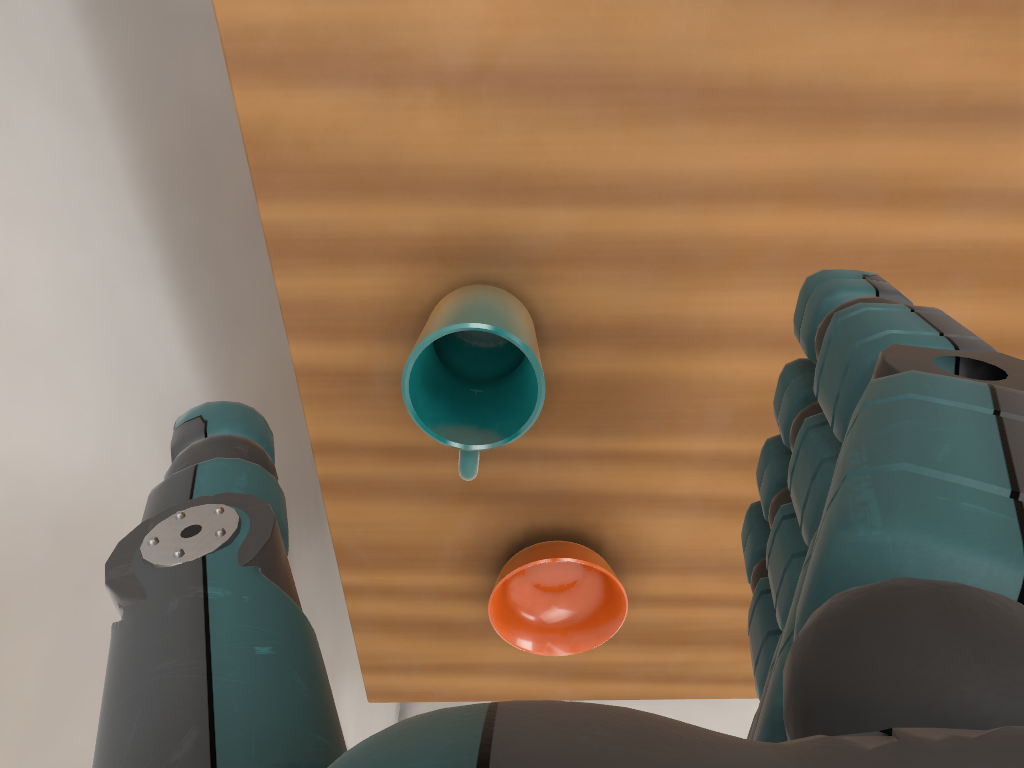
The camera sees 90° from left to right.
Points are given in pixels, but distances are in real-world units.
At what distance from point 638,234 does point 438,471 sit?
205mm

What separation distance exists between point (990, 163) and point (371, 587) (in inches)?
19.05

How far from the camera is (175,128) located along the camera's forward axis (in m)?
0.356

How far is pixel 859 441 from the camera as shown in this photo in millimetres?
69

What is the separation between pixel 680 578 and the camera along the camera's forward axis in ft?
1.350

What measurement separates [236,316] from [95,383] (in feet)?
0.514

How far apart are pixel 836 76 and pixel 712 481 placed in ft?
0.820

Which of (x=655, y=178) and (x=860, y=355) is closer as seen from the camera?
(x=860, y=355)

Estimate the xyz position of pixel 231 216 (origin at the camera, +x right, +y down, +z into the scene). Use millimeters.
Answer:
(-231, -138, 426)

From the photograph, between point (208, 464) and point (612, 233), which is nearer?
point (208, 464)

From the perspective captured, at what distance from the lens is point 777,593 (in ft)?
0.444

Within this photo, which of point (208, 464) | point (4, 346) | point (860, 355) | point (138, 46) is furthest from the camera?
point (138, 46)

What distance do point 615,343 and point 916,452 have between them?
26.2 centimetres

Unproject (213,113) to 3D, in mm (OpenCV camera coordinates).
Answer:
(-232, -210, 402)

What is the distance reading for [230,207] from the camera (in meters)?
0.424

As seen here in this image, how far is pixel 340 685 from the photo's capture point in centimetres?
67.1

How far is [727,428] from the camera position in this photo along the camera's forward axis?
349 mm

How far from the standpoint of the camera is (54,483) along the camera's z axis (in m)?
0.259

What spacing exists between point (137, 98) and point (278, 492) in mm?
323

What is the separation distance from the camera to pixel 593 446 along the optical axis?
1.167 feet

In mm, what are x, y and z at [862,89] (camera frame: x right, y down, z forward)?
(177, -148, 261)

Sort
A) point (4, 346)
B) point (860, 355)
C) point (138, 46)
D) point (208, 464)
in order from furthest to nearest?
1. point (138, 46)
2. point (4, 346)
3. point (208, 464)
4. point (860, 355)

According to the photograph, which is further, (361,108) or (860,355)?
(361,108)
